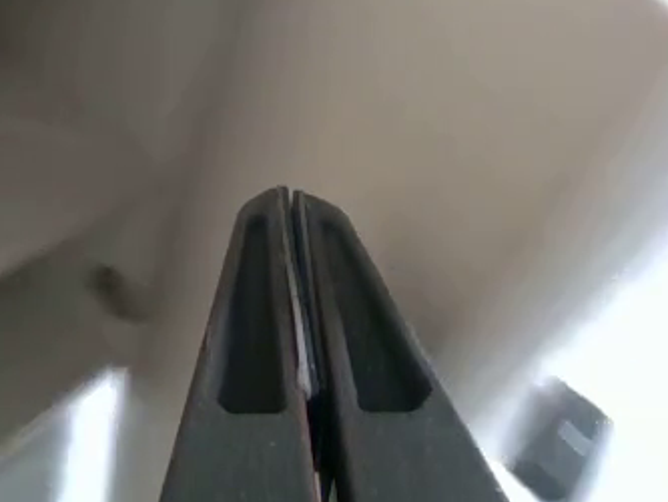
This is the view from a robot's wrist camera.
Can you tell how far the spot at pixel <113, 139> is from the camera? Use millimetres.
approx. 551mm
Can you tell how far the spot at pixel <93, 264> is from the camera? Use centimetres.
approx. 64cm
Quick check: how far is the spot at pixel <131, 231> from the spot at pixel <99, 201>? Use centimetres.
approx. 10cm
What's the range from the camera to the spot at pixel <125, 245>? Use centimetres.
approx. 60cm
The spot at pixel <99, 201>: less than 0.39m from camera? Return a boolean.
false
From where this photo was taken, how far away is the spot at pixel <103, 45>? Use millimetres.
approx. 517mm
